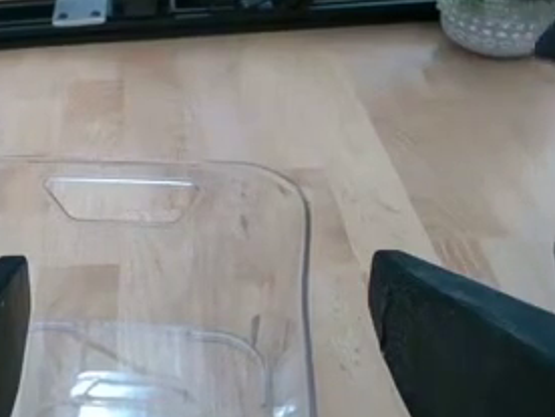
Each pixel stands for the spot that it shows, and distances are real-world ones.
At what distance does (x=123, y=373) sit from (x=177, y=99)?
10.04 inches

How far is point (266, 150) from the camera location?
1.551ft

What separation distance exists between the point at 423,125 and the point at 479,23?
11.4cm

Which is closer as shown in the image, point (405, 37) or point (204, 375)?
point (204, 375)

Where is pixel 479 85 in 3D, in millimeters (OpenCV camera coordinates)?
(155, -98, 551)

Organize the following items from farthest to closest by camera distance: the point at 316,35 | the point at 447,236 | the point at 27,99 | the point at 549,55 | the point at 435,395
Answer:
the point at 316,35 > the point at 27,99 > the point at 447,236 > the point at 549,55 > the point at 435,395

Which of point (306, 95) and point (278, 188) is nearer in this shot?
point (278, 188)

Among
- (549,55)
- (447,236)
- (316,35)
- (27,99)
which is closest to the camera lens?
(549,55)

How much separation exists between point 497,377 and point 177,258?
1.041 ft

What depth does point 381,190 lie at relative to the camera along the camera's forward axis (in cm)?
44.8

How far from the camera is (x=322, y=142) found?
48.4 centimetres

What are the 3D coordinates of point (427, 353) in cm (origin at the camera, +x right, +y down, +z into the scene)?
(1.9, 1.9, 9.6)

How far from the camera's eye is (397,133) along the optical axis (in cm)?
49.5

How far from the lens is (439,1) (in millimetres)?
564

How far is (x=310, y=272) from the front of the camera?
39.0 cm

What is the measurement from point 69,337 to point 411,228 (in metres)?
0.215

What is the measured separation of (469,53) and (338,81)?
0.402ft

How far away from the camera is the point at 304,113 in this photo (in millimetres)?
510

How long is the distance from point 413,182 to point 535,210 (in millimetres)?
72

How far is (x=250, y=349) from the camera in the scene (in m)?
0.345

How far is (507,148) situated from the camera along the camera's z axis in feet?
1.606

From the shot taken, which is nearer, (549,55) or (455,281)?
(455,281)

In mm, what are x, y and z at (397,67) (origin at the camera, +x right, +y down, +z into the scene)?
(97, -118, 569)
